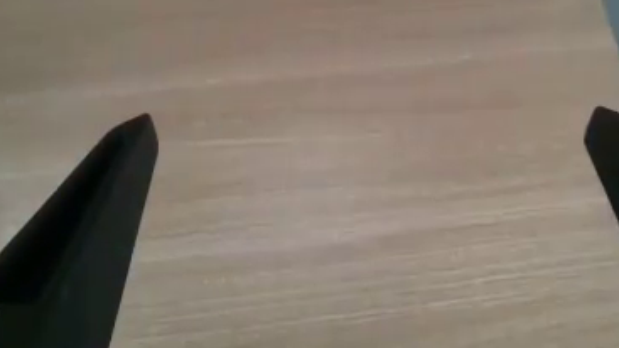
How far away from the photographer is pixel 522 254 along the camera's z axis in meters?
0.416

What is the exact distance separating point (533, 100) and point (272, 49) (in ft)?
0.731

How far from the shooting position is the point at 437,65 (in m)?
0.461

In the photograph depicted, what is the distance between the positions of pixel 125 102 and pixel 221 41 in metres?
0.092

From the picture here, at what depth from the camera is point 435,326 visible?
1.304 feet

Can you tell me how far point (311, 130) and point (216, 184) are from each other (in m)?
0.085

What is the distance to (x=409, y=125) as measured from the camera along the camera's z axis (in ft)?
1.452

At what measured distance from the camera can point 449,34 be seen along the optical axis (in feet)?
1.544

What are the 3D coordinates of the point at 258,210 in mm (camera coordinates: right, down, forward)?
(-37, 27, 415)

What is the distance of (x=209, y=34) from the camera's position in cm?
45.6

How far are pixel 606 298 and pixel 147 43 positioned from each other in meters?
0.410

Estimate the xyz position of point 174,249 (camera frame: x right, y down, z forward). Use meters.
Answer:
(-0.097, 0.054, 0.404)

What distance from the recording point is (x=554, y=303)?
0.406 meters

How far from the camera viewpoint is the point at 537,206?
16.84 inches

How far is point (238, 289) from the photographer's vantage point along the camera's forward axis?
39.8cm

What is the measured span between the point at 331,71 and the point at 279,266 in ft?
0.538

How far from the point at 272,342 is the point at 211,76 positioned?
0.210m

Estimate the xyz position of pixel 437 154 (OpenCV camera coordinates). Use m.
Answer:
(0.103, -0.016, 0.436)
